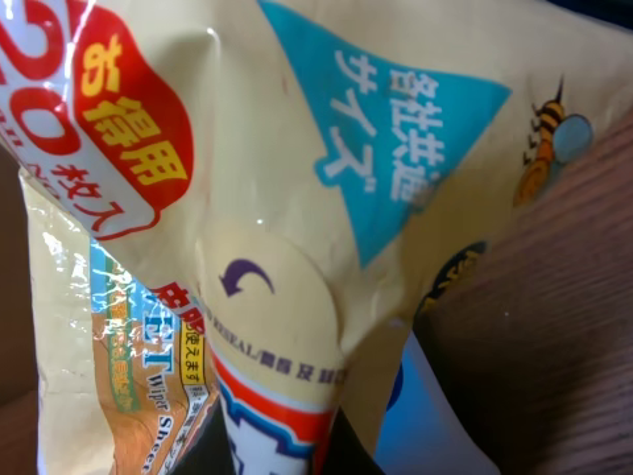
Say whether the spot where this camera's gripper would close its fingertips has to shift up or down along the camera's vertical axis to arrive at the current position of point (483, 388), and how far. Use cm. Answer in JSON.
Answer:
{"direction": "down", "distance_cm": 3.4}

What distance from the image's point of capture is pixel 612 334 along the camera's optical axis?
185 millimetres

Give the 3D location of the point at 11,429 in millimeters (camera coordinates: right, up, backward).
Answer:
(-313, -198, -409)

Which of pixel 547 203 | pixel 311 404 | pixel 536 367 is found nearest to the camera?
pixel 311 404

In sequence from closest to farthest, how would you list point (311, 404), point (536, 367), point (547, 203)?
point (311, 404) → point (536, 367) → point (547, 203)

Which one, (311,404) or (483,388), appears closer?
(311,404)

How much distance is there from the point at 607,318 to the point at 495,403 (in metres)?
0.058

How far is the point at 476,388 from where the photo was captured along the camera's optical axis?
0.662 feet

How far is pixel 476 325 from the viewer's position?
21.6 centimetres

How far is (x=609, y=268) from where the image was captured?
0.650 ft

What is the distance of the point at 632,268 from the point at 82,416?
220 mm

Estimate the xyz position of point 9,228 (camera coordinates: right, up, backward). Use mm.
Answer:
(-191, 5, -248)

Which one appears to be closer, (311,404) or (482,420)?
(311,404)

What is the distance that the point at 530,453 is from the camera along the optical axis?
0.590ft

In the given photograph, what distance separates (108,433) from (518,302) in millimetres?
183

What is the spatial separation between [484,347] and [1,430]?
1.587 ft

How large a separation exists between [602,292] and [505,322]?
0.040 m

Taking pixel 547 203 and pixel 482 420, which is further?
pixel 547 203

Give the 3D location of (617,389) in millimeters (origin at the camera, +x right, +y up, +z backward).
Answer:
(116, -59, -176)

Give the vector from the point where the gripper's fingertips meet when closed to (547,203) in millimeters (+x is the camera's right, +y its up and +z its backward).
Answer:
(126, 52, -133)

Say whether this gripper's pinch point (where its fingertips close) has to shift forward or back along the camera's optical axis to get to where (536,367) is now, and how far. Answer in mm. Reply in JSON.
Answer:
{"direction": "forward", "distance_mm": 99}

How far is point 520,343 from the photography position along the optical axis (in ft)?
0.662

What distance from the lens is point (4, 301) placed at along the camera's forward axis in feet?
0.994

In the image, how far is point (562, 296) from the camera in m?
0.202

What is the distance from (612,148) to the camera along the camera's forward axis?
0.733 feet

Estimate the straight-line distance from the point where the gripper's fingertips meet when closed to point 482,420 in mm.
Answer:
137
